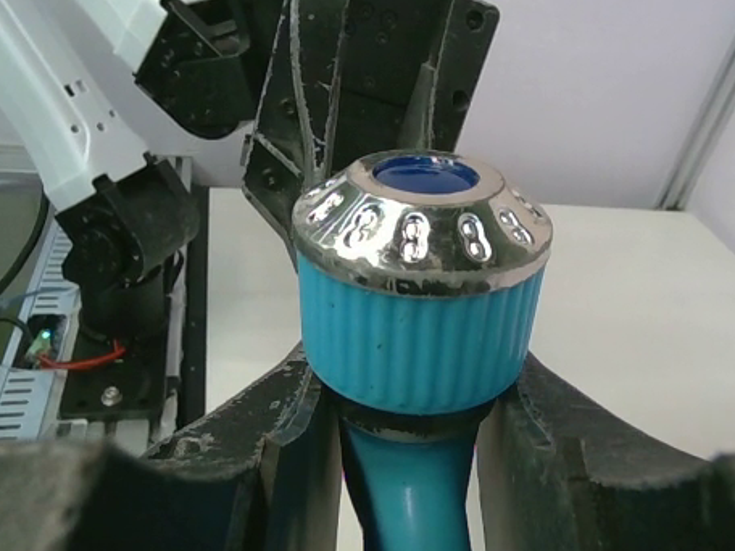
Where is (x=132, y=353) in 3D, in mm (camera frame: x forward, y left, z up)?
(522, 187, -62)

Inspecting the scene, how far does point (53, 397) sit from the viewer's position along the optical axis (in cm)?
48.8

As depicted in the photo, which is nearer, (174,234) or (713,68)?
(174,234)

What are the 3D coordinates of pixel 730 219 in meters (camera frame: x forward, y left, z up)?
(0.858, -0.521, 0.079)

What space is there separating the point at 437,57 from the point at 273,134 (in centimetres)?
7.2

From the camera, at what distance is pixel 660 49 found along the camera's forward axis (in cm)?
81.1

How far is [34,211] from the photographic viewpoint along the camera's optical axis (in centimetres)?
72.3

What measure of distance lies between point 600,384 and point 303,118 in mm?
467

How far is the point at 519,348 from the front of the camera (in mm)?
91

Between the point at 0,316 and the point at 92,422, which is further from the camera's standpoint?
the point at 0,316

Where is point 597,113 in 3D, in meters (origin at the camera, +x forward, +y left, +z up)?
(0.858, -0.324, 0.229)

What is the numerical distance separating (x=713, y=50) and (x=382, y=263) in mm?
939

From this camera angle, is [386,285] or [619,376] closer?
[386,285]

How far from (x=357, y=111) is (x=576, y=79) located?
65.9 cm

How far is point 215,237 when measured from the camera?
0.681 metres

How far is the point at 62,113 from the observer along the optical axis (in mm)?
429

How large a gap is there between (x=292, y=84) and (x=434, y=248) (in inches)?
7.33

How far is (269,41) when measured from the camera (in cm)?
33.1

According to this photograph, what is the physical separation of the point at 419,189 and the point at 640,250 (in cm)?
79.2

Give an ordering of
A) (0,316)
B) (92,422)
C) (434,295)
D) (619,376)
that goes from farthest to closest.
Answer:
(619,376) → (0,316) → (92,422) → (434,295)

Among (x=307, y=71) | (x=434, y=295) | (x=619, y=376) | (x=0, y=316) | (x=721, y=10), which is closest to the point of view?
(x=434, y=295)

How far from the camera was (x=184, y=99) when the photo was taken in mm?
360

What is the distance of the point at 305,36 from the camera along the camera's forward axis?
0.741ft
